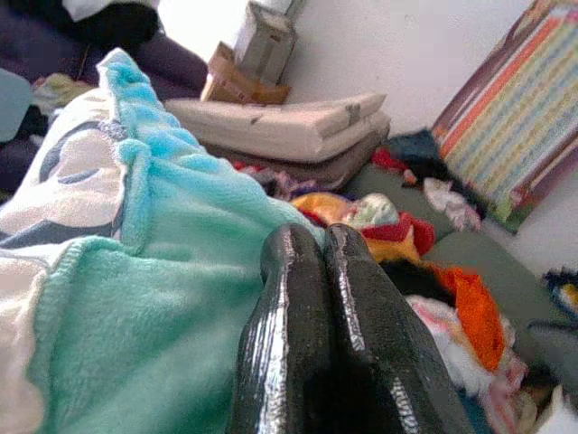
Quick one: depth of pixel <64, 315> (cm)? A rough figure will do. It's about 7 cm away.
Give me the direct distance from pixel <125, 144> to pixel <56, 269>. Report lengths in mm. The distance is about 72 mm.
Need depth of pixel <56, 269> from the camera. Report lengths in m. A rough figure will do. Close to 0.08 m.
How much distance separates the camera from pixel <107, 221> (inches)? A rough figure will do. 4 in, roughly.
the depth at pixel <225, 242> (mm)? Estimated at 115 mm.
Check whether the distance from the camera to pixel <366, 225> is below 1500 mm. Yep
